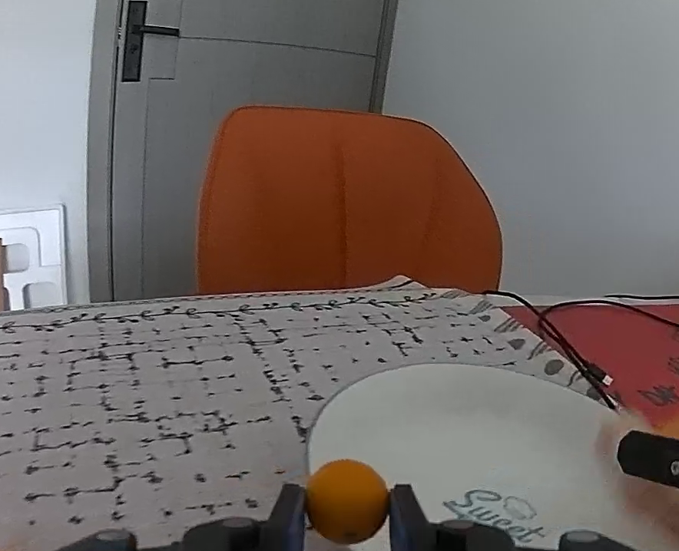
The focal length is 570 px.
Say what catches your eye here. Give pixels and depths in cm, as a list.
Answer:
- small orange (346, 499): 13.7 cm

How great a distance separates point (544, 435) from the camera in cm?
32.4

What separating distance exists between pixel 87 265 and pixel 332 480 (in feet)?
5.415

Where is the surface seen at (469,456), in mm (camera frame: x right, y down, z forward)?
(76, 103, 313)

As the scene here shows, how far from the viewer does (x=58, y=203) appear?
151.4 centimetres

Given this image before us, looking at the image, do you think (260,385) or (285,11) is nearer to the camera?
(260,385)

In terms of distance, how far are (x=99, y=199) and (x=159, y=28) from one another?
0.523m

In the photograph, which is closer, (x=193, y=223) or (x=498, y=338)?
(x=498, y=338)

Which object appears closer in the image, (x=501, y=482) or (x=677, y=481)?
(x=677, y=481)

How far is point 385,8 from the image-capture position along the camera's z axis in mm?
1694

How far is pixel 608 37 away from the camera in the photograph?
3.169 feet

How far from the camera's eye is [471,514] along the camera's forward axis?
0.884 feet

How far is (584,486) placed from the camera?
11.44 inches

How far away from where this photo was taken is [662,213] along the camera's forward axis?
2.924ft

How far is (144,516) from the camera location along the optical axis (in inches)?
9.54

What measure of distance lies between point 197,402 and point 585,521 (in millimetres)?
241

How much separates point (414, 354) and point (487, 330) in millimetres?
91

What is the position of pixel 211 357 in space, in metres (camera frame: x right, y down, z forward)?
(-0.090, 0.057, 0.393)
